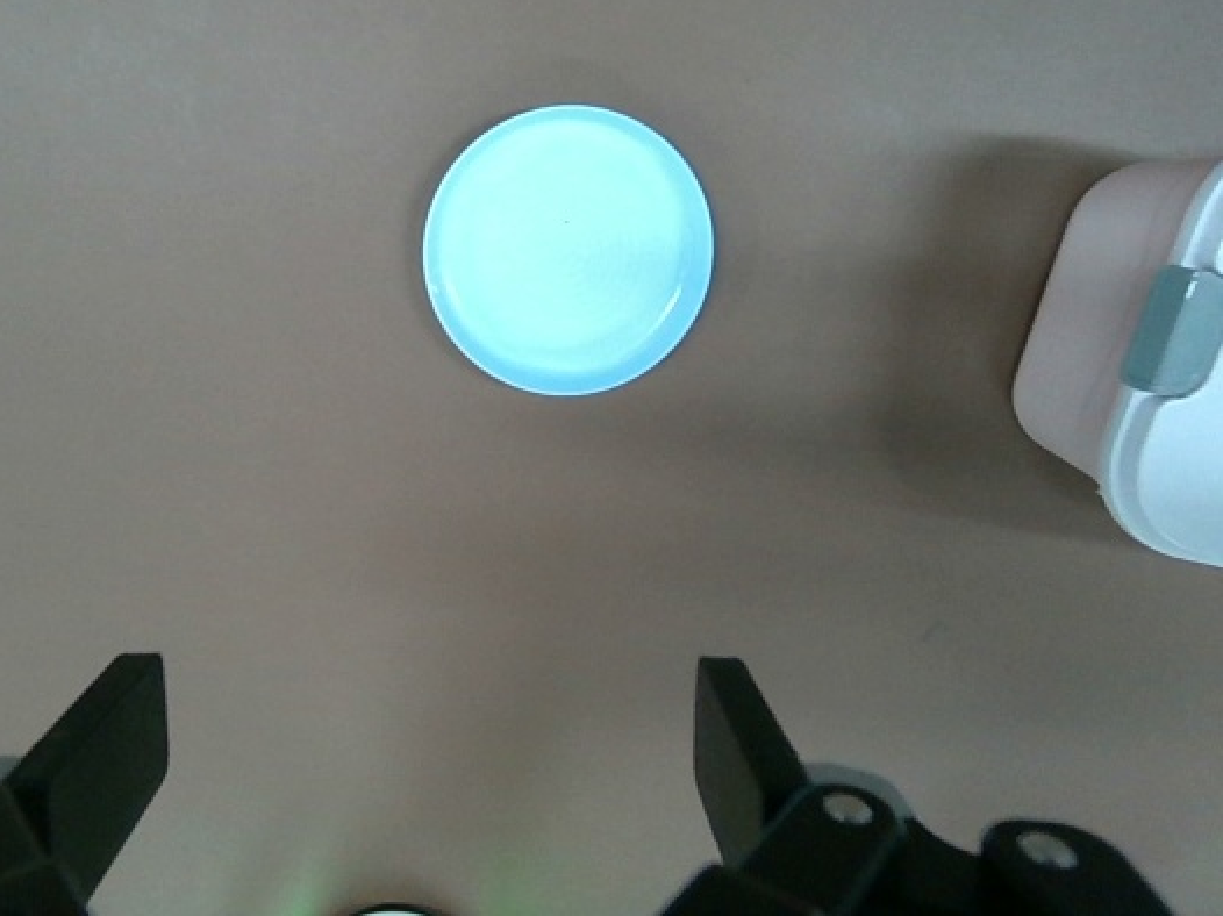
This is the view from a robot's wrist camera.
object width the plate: 18.8cm.
